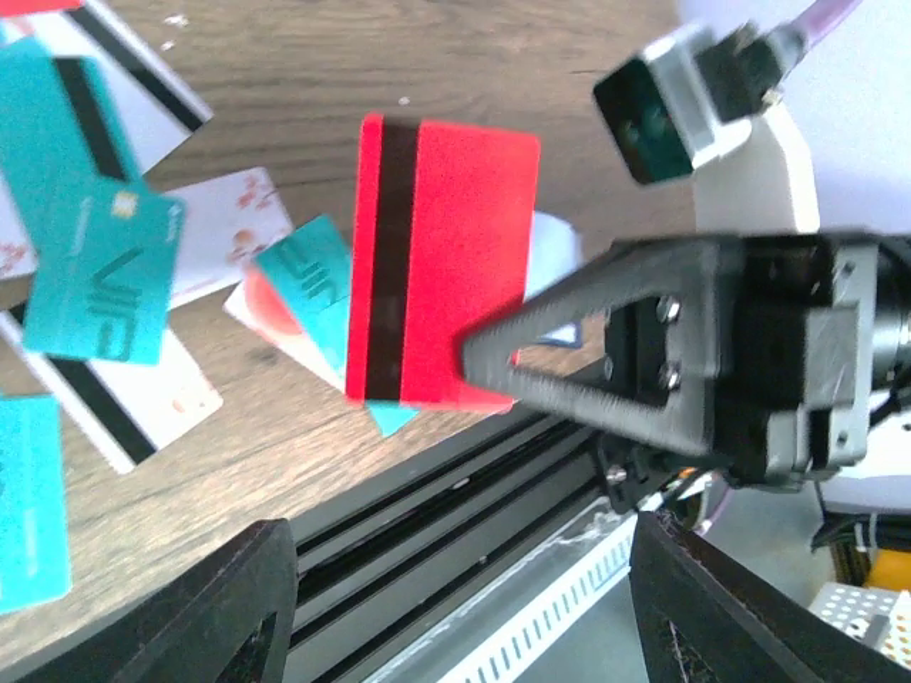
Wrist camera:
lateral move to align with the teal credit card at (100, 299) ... Left: 17cm
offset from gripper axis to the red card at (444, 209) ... Left: 1cm / up: 4cm
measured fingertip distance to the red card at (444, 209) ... 10cm
